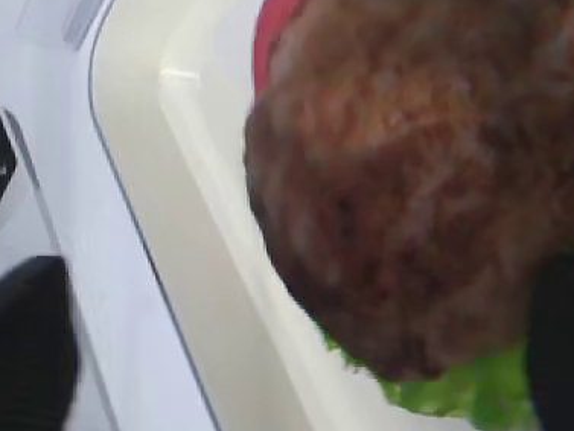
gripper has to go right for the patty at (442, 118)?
Yes.
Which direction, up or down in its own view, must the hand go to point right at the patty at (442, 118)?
Up.
